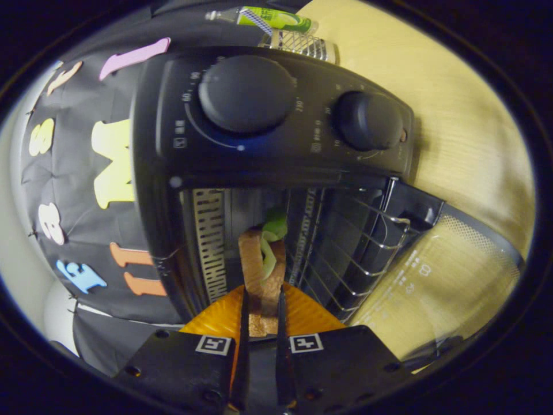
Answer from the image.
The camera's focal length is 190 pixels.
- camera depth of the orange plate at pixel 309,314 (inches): 3.4
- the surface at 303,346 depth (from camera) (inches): 2.1
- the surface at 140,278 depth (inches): 22.4
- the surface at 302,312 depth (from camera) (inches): 3.5
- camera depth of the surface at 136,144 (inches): 2.3
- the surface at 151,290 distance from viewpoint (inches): 23.2
